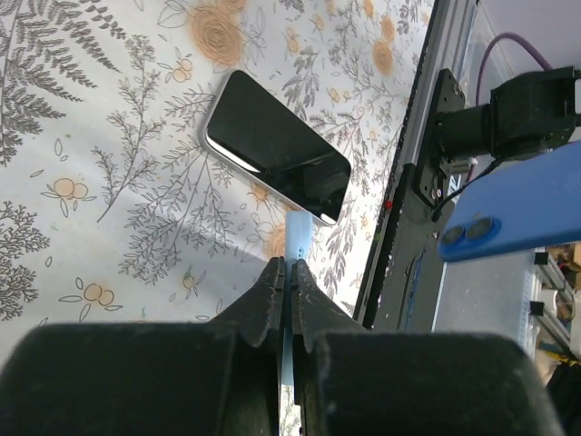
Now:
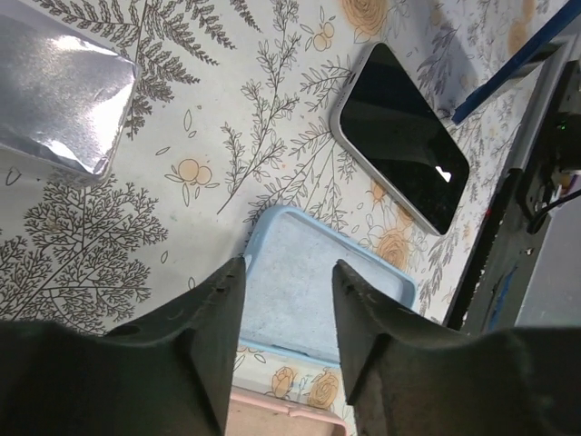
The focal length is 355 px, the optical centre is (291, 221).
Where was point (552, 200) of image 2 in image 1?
[453, 188]
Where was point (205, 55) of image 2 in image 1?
[69, 95]
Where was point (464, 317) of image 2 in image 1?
[378, 300]
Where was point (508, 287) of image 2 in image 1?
[422, 269]
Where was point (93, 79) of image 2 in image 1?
out of view
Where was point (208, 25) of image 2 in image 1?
[68, 71]
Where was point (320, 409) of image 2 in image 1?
hidden
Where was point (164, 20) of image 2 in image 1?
[26, 70]
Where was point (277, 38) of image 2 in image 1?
[136, 76]
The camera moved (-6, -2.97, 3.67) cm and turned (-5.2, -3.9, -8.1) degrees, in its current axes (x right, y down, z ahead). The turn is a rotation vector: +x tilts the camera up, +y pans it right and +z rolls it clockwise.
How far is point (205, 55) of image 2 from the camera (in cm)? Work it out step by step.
In image 1: (69, 95)
Lens distortion: small
Without the rotation = (69, 95) rotated by (5.2, 3.9, 8.1) degrees = (115, 34)
Shift in x = 115 - 205 = -90 px
Pixels from centre = 115 - 291 = -176 px
Depth = (focal length · move right - pixels from centre · move ahead) / shift = (355 · (-6) - (-176) · 3.67) / (-90) = (-2130 - (-645.92)) / (-90) = -1484.08 / (-90) = 16.5 cm
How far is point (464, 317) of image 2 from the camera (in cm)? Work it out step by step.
In image 1: (378, 300)
Lens distortion: small
Without the rotation = (378, 300) rotated by (5.2, 3.9, 8.1) degrees = (392, 281)
Shift in x = 392 - 464 = -72 px
Pixels from centre = 392 - 291 = 101 px
Depth = (focal length · move right - pixels from centre · move ahead) / shift = (355 · (-6) - 101 · 3.67) / (-72) = (-2130 - 370.67) / (-72) = -2500.67 / (-72) = 34.7 cm
